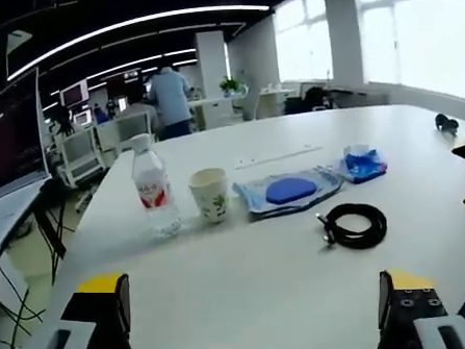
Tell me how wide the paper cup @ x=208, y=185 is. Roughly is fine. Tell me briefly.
It's about 58 millimeters across.

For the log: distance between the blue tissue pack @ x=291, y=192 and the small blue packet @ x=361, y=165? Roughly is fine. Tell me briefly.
Around 214 millimeters, point to point.

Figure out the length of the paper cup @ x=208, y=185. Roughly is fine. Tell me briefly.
Looks like 95 millimeters.

